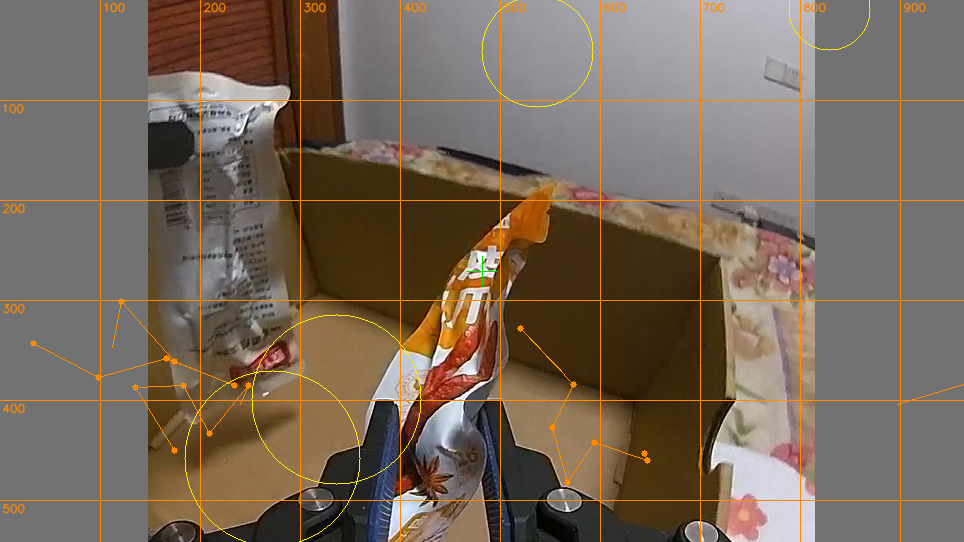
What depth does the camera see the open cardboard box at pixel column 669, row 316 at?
roughly 25.5cm

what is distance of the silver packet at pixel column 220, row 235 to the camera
roughly 18.2cm

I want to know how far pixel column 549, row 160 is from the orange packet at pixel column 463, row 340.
roughly 197.1cm

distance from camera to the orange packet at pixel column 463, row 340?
roughly 13.0cm

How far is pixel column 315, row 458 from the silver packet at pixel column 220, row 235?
roughly 14.4cm

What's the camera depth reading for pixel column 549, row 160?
roughly 200.4cm

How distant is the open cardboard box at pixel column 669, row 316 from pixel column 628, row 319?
roughly 2.6cm

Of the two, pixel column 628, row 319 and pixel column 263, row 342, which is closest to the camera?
pixel column 263, row 342

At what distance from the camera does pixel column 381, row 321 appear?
roughly 34.8cm

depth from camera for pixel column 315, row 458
roughly 24.2cm

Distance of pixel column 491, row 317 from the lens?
roughly 13.6cm

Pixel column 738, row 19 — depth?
roughly 136.8cm

